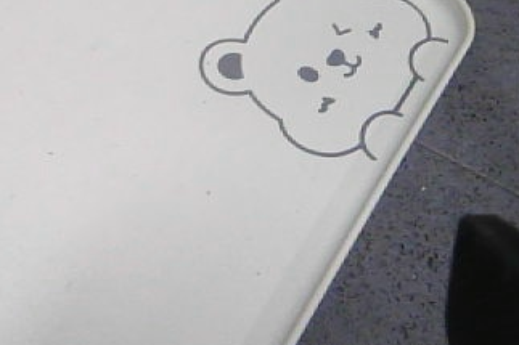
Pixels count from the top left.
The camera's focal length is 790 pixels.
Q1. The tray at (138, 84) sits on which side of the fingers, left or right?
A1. left

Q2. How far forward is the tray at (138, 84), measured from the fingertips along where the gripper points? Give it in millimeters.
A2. 259mm

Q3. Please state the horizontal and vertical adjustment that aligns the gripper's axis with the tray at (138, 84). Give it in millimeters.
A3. left by 26mm, down by 73mm

